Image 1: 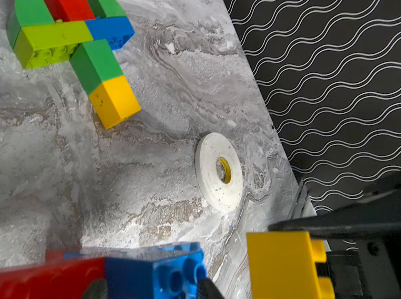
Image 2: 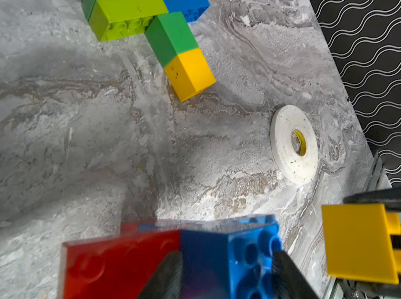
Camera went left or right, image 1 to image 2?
left

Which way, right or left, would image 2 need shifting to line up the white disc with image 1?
left

